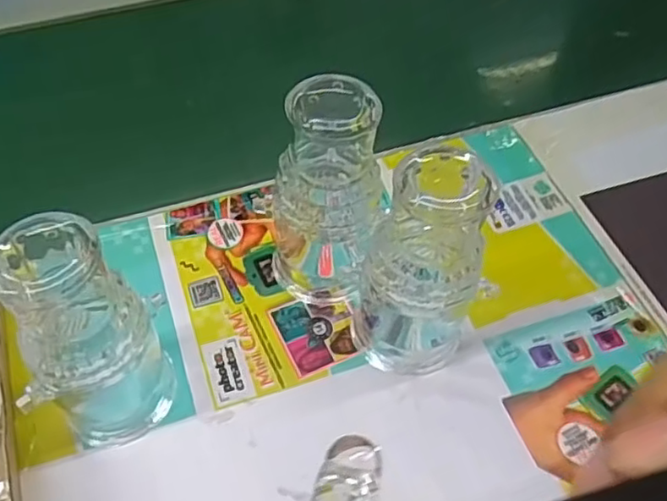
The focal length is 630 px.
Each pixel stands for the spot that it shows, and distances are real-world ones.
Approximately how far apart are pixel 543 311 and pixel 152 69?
0.486m

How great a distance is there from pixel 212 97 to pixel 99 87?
16.1cm

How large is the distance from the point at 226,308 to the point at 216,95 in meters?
0.237

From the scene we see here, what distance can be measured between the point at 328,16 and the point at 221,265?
1.111ft

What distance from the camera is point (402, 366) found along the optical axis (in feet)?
1.498

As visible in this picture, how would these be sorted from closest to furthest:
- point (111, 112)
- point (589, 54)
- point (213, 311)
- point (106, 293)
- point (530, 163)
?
point (106, 293)
point (213, 311)
point (530, 163)
point (111, 112)
point (589, 54)

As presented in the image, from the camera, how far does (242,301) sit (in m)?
0.484

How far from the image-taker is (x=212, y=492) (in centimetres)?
40.4

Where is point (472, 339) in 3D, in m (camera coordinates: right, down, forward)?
(0.103, 0.066, 0.474)

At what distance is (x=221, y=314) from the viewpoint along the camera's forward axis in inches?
18.74

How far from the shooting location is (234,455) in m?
0.416

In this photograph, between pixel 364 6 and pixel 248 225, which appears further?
pixel 364 6

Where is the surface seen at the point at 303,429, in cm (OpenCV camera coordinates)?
(-2.1, 12.1, 42.8)

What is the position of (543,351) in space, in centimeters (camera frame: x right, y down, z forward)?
(15.4, 7.4, 47.2)

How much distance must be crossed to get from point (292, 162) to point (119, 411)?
204 millimetres

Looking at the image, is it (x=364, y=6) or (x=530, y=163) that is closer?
(x=530, y=163)

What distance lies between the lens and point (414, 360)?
45.6 centimetres

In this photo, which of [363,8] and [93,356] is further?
[363,8]

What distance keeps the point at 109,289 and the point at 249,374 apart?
0.477 ft

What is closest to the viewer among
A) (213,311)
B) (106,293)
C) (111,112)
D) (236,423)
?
(106,293)

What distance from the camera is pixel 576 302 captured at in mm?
502

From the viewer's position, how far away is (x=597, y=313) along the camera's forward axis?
0.493 meters

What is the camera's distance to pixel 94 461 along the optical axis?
40.0 cm
